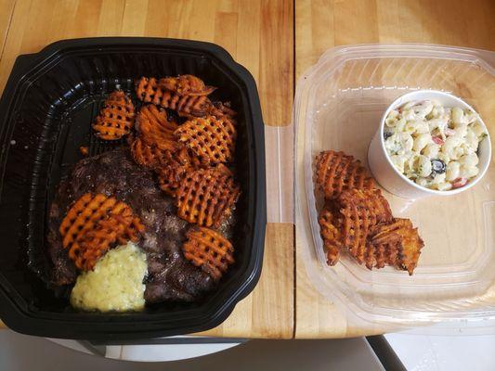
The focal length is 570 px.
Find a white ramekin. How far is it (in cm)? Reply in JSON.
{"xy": [400, 179], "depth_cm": 46.7}
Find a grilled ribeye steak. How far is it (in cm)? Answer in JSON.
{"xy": [151, 215], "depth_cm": 47.0}
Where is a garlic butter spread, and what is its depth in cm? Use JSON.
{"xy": [113, 282], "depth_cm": 44.5}
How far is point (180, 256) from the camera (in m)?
0.46
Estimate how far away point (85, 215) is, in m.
0.46
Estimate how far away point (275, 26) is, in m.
0.56
